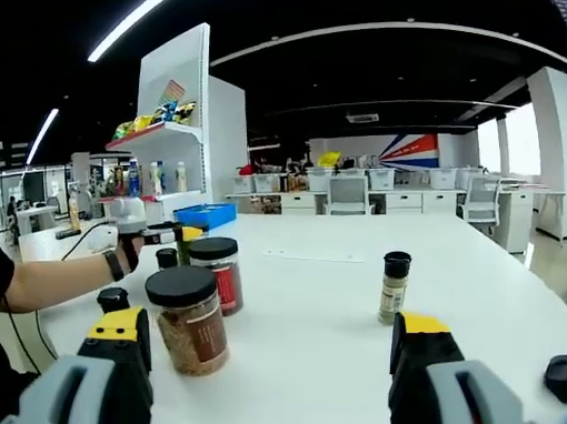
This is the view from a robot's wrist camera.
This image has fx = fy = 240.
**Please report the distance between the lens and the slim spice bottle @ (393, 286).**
29.8 cm

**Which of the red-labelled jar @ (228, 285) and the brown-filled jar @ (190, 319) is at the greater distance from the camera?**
The red-labelled jar

